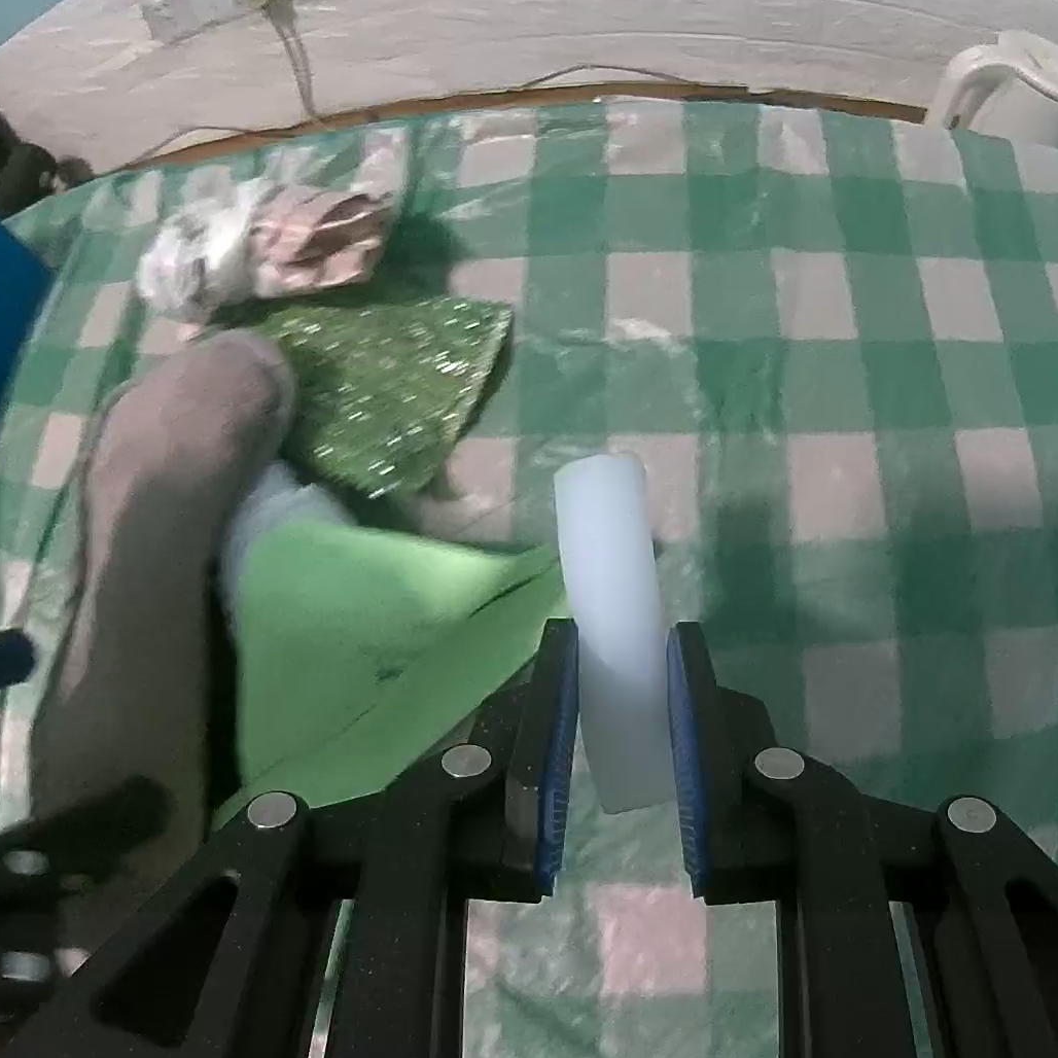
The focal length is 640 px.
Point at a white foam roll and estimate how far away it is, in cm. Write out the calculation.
Position in the image: (613, 600)
Edge pixels: (578, 637), (667, 625)
Size in the image = sqrt((667 - 578)^2 + (637 - 625)^2) = 90 px
Physical size: about 1.7 cm
Distance = focal length * physical size / size in the image = 640 * 1.7 / 90 = 12.1 cm
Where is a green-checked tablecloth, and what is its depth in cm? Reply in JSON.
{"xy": [958, 435], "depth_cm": 19.3}
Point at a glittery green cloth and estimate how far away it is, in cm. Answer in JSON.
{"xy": [392, 384], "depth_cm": 19.9}
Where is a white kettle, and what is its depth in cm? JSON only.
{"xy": [1020, 91], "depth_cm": 43.1}
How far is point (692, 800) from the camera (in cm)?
7.5
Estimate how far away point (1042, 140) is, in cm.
46.5
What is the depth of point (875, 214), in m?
0.213
